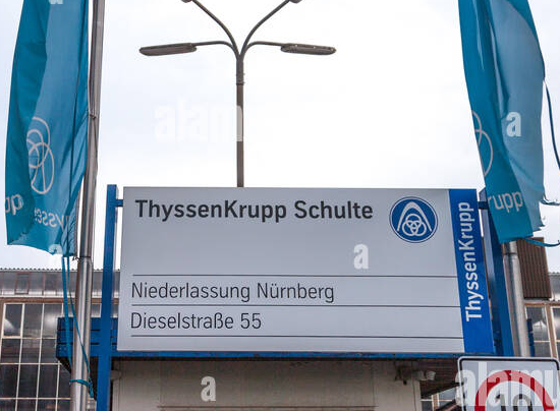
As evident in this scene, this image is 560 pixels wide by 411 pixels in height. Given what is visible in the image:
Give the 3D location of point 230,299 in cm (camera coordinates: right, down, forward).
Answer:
(-48, 89, 771)

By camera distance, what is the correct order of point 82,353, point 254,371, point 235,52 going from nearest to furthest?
point 82,353 < point 254,371 < point 235,52

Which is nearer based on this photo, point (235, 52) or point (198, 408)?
point (198, 408)

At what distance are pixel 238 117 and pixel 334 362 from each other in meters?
5.89

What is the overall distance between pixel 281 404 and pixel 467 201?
273 centimetres

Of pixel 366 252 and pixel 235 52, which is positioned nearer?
pixel 366 252

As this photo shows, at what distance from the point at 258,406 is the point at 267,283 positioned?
1.32 m

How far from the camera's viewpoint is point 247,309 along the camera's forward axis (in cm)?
768

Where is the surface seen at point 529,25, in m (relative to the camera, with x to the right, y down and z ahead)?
(2.35, -1.70, 7.85)

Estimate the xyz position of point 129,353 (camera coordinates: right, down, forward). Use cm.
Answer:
(-139, 136, 746)

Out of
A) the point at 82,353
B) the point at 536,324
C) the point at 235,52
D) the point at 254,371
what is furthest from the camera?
the point at 536,324

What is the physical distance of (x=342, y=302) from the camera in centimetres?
774

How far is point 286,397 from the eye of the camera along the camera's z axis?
27.0 ft

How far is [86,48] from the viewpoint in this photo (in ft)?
25.9

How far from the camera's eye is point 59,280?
51135 millimetres

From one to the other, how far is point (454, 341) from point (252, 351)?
1.87 m

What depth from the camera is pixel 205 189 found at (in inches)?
316

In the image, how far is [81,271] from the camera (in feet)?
22.9

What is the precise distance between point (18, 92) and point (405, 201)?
392cm

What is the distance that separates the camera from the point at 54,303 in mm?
48642

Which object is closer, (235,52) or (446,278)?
(446,278)

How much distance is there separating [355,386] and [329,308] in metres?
1.07

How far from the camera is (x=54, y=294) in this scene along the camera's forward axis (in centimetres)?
4991
